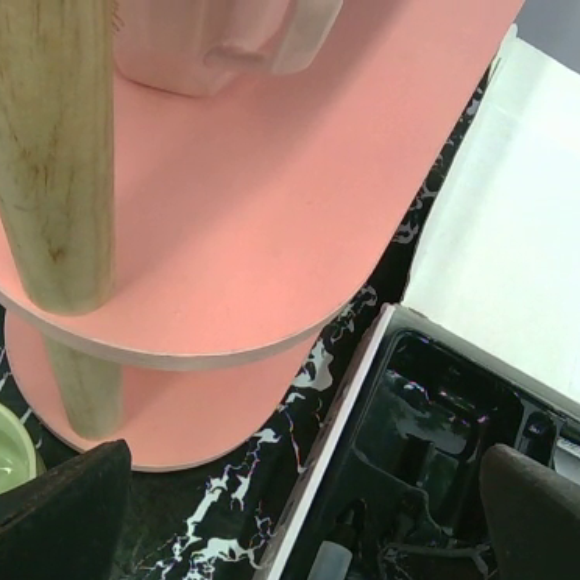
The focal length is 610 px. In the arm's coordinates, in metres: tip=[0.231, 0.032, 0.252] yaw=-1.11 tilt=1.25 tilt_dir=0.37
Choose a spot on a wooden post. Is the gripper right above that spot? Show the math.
Wooden post: pixel (31, 61)
Going straight down, the gripper lands at: (199, 552)
Error right in the image ≈ -0.065 m
Error up in the image ≈ 0.058 m
Image right, in the arm's axes = (cos(yaw), sin(yaw)) = (cos(-1.11), sin(-1.11)) = (0.445, -0.896)
Image up, in the arm's axes = (-sin(yaw), cos(yaw)) = (0.896, 0.445)
Move = error right × image right + error up × image up = -0.065 × (0.445, -0.896) + 0.058 × (0.896, 0.445) = (0.023, 0.084) m
Goal = tip + move = (0.231, 0.032) + (0.023, 0.084) = (0.254, 0.116) m
Distance to move = √(0.023² + 0.084²) = 0.087 m
Lined up (within 0.02 m)? 0.087 ≥ 0.02, so no
